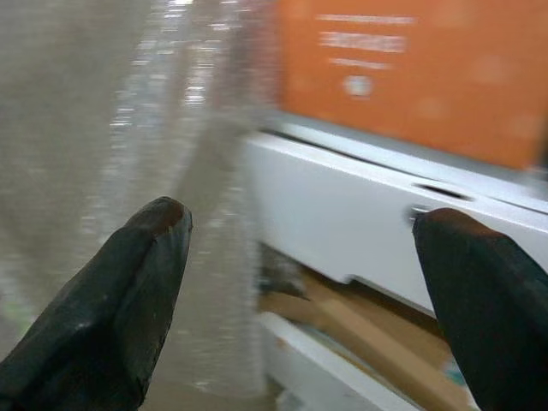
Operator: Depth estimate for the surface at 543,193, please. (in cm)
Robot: approx. 23.0 cm
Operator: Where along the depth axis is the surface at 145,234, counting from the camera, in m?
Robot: approx. 0.070 m
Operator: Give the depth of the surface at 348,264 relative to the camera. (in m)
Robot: approx. 0.350 m
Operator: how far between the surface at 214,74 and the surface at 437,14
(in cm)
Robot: approx. 16.4 cm
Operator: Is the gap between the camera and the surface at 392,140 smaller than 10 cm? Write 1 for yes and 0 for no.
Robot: 0
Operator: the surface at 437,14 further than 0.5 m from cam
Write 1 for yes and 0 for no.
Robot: 0
